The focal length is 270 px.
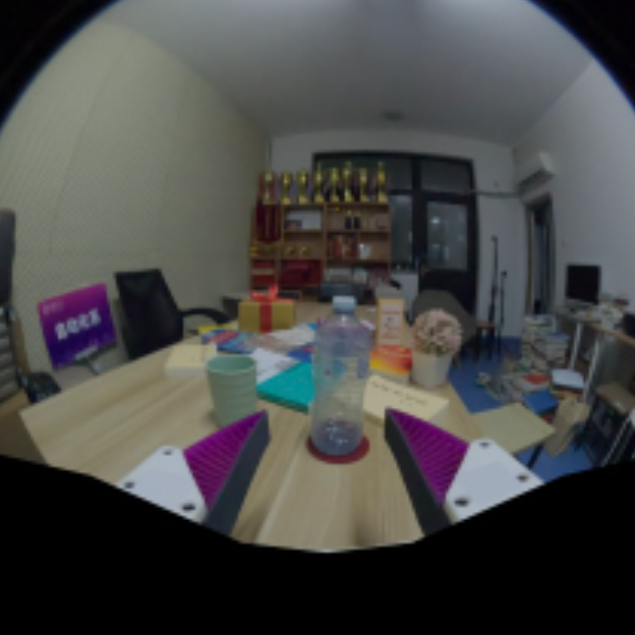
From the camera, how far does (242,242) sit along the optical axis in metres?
3.296

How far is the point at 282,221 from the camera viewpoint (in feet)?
11.101

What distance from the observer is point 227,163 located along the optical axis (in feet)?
8.603

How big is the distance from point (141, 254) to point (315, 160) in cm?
285.4

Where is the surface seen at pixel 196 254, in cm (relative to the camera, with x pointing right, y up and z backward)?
(-121.4, 61.7, -243.2)

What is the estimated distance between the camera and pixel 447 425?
0.401m

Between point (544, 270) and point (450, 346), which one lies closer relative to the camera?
point (450, 346)

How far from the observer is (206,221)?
8.144 feet

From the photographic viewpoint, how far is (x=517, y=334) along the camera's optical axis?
10.855 feet

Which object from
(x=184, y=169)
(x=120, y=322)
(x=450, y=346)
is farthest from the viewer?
(x=184, y=169)

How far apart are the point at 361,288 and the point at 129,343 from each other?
7.311 feet

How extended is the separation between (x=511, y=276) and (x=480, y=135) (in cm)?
216.5

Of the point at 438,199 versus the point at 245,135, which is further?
the point at 438,199

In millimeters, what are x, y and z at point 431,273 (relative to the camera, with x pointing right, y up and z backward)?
(1614, 621, -3494)

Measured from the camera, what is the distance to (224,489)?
0.255ft

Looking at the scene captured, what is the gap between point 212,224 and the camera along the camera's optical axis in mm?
2604

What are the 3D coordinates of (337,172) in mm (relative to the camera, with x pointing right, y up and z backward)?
(251, 1941, -3198)

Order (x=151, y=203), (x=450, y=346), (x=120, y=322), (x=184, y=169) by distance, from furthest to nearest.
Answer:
1. (x=184, y=169)
2. (x=151, y=203)
3. (x=120, y=322)
4. (x=450, y=346)

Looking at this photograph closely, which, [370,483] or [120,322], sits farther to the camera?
[120,322]

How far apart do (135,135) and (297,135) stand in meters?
2.759

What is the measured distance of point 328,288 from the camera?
253.1 cm

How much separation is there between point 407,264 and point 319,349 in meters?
3.558

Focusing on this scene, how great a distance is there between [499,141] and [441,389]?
13.660 feet
